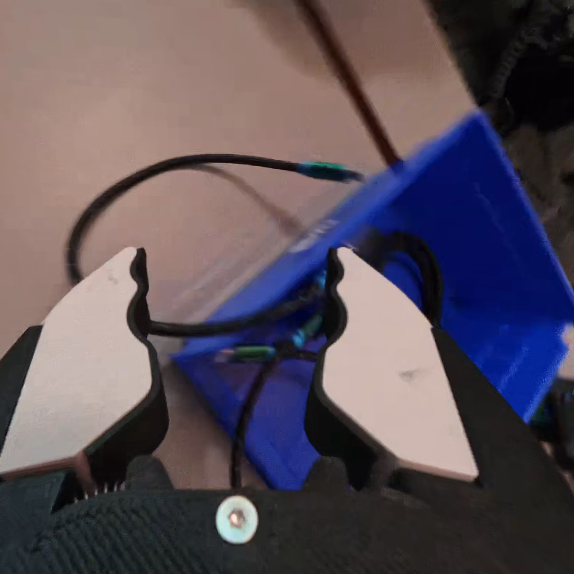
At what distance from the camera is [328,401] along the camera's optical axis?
0.243ft

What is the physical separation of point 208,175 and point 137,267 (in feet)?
0.644

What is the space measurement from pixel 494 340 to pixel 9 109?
1.494ft

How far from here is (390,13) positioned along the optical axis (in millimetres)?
398

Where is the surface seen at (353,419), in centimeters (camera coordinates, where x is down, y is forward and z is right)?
(2.5, 7.1, 1.2)

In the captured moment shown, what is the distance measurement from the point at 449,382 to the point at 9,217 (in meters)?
0.260

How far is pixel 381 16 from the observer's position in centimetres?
39.1

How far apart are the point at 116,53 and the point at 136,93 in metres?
0.032

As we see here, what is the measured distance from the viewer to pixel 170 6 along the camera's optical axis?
0.270 metres

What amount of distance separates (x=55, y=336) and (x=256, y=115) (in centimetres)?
28.4

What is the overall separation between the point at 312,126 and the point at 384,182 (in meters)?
0.105

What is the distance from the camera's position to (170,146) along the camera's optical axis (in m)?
0.267

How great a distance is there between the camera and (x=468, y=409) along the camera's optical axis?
3.02 inches

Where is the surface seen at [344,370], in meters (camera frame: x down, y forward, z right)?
(0.018, 0.081, 0.011)

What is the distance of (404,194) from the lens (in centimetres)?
37.8

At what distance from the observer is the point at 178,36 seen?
27.3 centimetres

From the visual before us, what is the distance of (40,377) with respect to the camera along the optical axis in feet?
0.228

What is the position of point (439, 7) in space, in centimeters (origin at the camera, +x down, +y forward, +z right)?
(-117.2, 154.6, 61.8)
